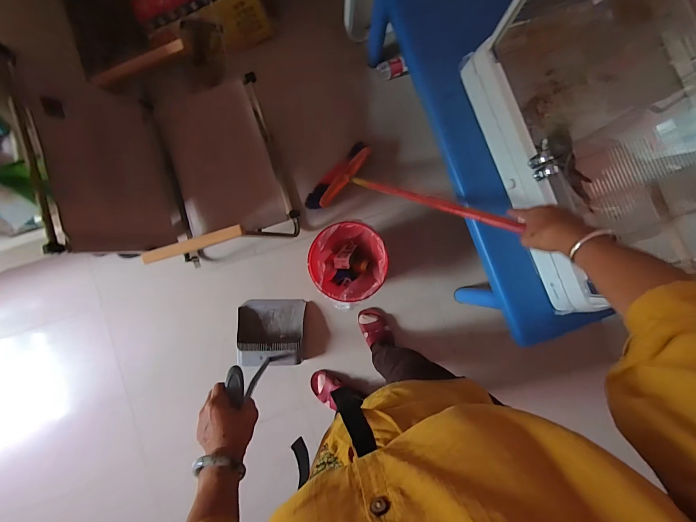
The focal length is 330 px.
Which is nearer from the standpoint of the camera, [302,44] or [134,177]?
[134,177]

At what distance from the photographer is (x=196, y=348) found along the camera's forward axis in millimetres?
1498

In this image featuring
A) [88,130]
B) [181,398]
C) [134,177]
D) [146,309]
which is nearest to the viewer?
[88,130]

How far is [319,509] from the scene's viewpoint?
25.3cm

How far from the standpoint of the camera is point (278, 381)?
1.313 metres

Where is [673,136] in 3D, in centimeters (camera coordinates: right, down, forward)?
(82.2, -31.5, 83.3)

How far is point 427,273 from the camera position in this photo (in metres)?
1.350

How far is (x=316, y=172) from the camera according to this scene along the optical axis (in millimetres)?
1349

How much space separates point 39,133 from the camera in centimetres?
70.7

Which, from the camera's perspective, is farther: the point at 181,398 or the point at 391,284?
the point at 181,398

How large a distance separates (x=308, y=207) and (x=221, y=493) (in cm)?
102.5

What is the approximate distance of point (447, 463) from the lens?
247mm

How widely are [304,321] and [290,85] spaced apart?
0.936 meters

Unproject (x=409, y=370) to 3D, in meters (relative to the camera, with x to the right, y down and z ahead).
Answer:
(0.161, 0.283, 0.857)

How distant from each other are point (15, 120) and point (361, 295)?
0.894m

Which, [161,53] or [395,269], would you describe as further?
[395,269]

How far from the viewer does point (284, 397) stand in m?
1.315

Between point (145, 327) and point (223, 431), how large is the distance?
97.8cm

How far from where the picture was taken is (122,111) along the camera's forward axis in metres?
0.915

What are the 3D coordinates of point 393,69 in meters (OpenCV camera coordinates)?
(0.173, -0.721, 1.247)

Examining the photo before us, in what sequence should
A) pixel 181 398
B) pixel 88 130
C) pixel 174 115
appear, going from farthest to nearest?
1. pixel 181 398
2. pixel 174 115
3. pixel 88 130

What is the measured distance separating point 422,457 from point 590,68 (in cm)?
102.2

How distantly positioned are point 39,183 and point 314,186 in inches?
33.38
